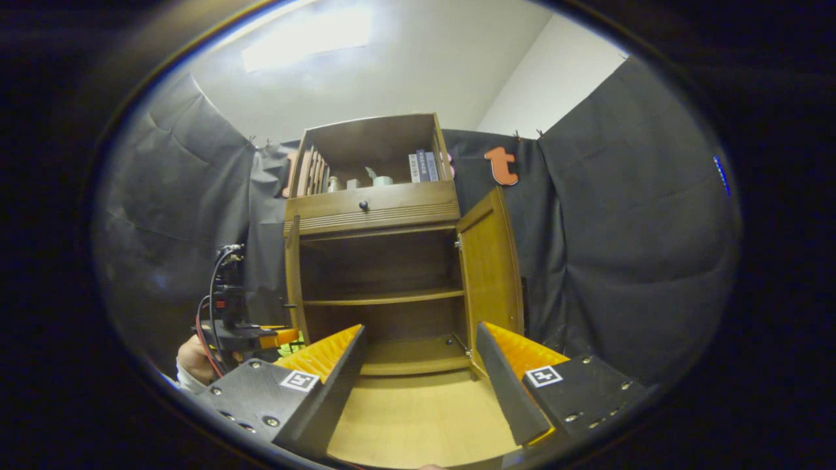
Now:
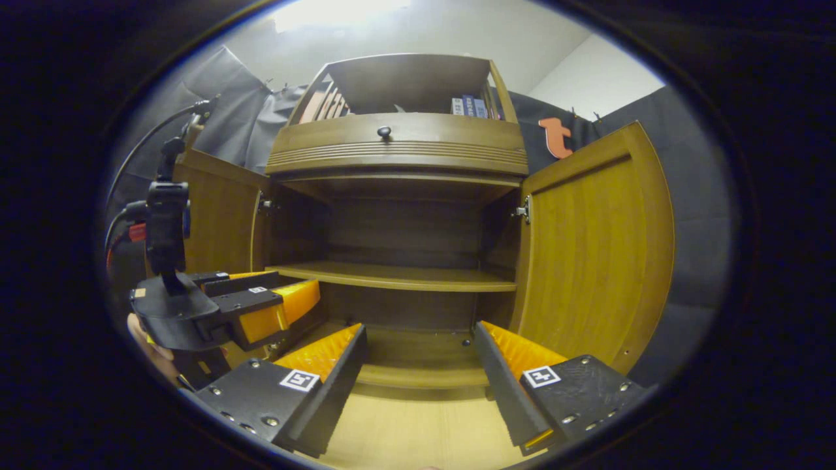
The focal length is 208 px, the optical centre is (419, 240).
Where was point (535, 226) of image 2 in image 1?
[465, 253]
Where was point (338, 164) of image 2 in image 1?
[338, 229]
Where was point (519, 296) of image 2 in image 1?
[466, 298]
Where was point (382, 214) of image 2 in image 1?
[369, 253]
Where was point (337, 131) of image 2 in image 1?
[332, 205]
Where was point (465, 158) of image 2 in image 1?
[416, 216]
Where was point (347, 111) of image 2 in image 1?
[327, 169]
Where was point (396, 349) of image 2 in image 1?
[397, 353]
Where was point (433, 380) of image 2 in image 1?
[427, 367]
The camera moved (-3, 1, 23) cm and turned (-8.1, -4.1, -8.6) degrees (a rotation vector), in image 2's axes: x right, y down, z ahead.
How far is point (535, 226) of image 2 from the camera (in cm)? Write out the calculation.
Match in image 1: (465, 253)
Lens distortion: too large to triangulate
Depth by eye ≈ 30.8 cm
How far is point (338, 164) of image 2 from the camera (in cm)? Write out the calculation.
Match in image 1: (338, 229)
Lens distortion: too large to triangulate
Depth by eye ≈ 33.6 cm
